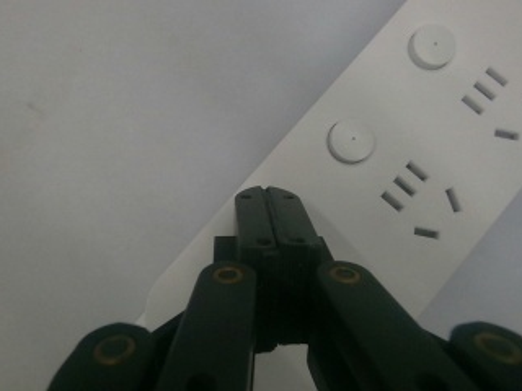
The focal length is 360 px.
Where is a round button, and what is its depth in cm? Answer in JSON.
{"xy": [433, 41], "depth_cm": 11.3}
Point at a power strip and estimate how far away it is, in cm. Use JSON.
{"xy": [408, 158], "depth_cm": 11.0}
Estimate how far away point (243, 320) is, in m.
0.057
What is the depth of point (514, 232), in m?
0.142
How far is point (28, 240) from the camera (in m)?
0.138
